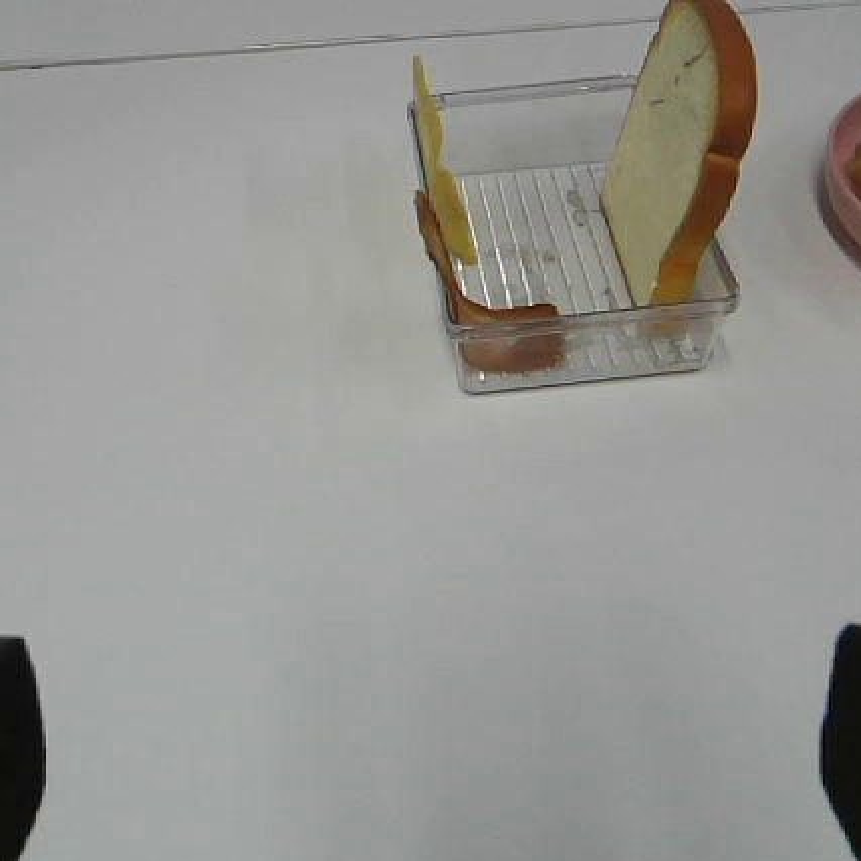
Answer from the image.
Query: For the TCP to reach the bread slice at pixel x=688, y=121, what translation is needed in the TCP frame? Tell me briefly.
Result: 12 centimetres to the right, 5 centimetres up and 36 centimetres forward in the gripper frame.
